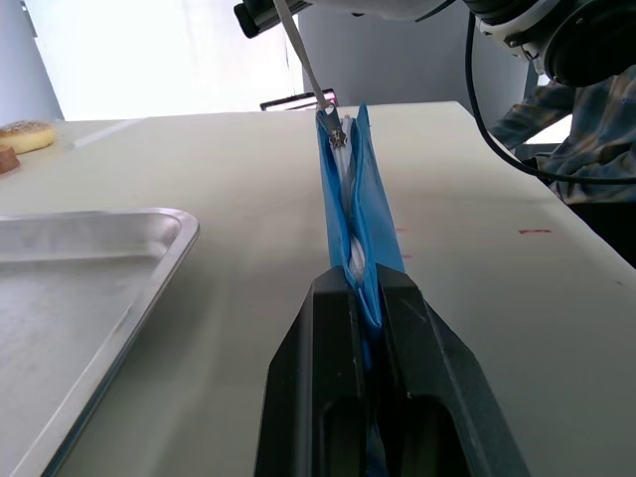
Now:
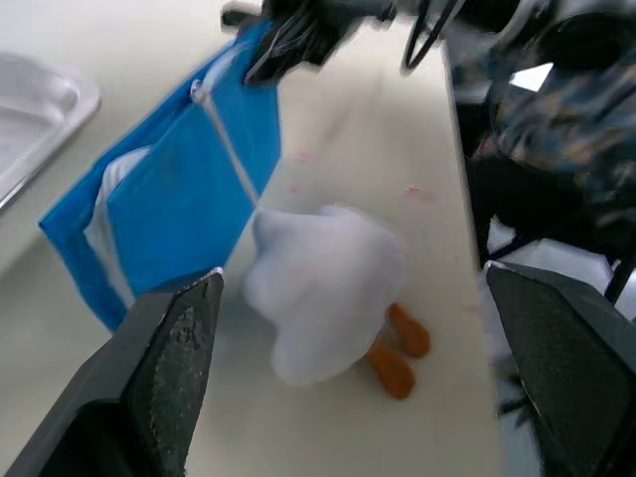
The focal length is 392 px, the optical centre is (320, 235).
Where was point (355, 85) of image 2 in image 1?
[416, 161]
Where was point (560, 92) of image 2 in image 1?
[593, 132]
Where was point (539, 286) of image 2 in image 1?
on the gripper
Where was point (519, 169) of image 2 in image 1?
[586, 210]
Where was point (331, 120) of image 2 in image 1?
[411, 192]
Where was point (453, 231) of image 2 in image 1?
[598, 252]
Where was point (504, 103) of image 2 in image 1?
[540, 157]
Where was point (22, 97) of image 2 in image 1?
[129, 244]
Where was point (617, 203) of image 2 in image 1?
out of view
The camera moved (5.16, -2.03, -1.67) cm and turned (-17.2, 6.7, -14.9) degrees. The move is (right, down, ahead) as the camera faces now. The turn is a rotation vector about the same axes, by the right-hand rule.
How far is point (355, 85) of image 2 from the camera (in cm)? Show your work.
In image 1: (416, 161)
Lens distortion: small
Corrected for the turn = (416, 161) rotated by (17.2, -6.7, 14.9) degrees = (409, 57)
Shift in x = 409 − 355 = 54 px
Pixels from centre = 409 − 320 = 89 px
Depth = (focal length × move right − pixels from centre × move ahead) / shift = (392 × 5.16 − 89 × (-1.67)) / 54 = (2022.72 − (-148.63)) / 54 = 2171.35 / 54 = 40.2 cm
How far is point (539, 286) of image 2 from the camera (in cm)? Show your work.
In image 1: it moves with the camera, so can't triangulate
Depth by eye ≈ 8.0 cm
